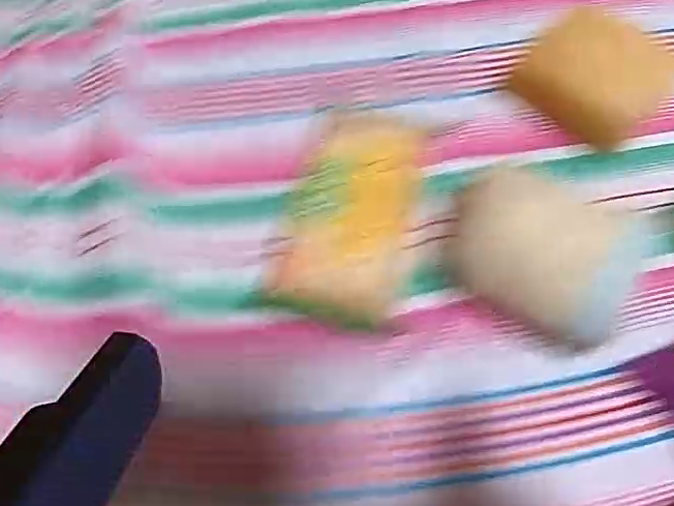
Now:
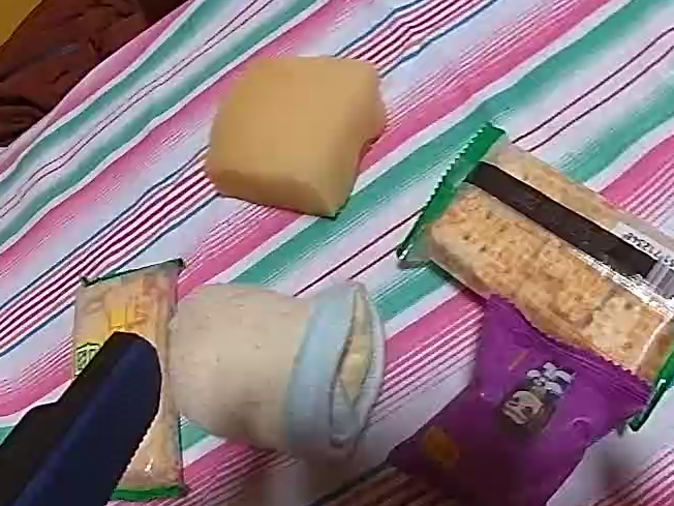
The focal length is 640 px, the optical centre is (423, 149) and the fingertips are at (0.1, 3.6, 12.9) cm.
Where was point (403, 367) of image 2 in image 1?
[648, 299]
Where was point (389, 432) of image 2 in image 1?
[628, 344]
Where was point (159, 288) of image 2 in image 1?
[416, 143]
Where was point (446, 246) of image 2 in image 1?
out of view
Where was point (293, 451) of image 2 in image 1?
[556, 333]
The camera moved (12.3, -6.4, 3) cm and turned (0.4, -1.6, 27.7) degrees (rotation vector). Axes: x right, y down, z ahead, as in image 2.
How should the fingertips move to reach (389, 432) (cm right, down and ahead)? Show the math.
Same point in image 1: (628, 344)
Lens distortion: too large to triangulate
Estimated depth ≈ 19.9 cm
Right of the camera ≈ -1.1 cm
Down from the camera ≈ 9.4 cm
Offset = (right, down, depth) − fingertips = (-1.1, 9.4, 19.9) − (0.1, 3.6, 12.9) = (-1.2, 5.8, 7.0) cm
Between the fingers? no
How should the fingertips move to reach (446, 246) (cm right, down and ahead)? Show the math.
Same point in image 1: out of view, so can't triangulate
Estimated depth ≈ 21.1 cm
Right of the camera = (x − centre x) × depth ÷ focal length = (446 − 423) × 21.1 ÷ 640 = 0.8 cm
Down from the camera = (y − centre y) × depth ÷ focal length = (246 − 149) × 21.1 ÷ 640 = 3.2 cm
Offset = (right, down, depth) − fingertips = (0.8, 3.2, 21.1) − (0.1, 3.6, 12.9) = (0.7, -0.4, 8.2) cm
Between the fingers? no
